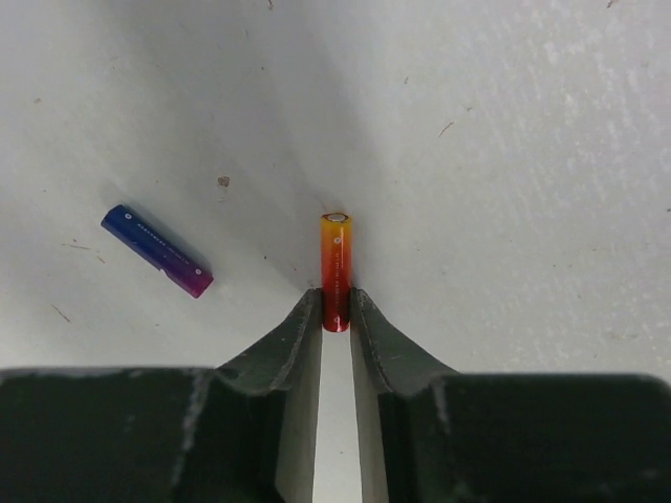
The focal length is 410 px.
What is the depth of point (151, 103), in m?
0.131
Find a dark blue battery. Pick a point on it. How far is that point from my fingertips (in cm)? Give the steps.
Where the fingertips would meet: pixel (336, 301), depth ≈ 14.9 cm
Dark blue battery: pixel (122, 220), depth ≈ 14.3 cm
Ahead = object depth - fingertip depth = 14.3 - 14.9 = -0.6 cm
Right of the fingertips ≈ -7.5 cm
Down from the fingertips ≈ -2.9 cm
Straight-line distance = sqrt(ahead^2 + right^2 + down^2) = sqrt((-0.6)^2 + (-7.5)^2 + (-2.9)^2) = 8.1 cm
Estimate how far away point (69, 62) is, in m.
0.129
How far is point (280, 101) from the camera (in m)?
0.124
